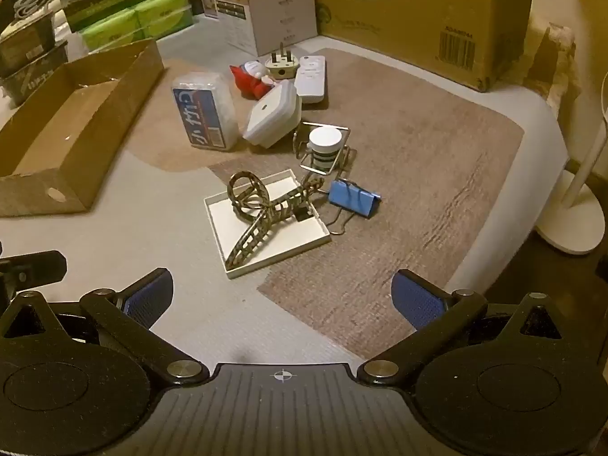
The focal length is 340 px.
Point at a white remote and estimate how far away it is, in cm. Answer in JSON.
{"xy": [311, 71], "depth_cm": 43.5}
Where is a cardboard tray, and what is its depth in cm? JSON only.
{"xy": [79, 114], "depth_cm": 48.4}
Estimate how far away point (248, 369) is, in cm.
5.5
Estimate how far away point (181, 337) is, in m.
0.224
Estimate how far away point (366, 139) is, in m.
0.352
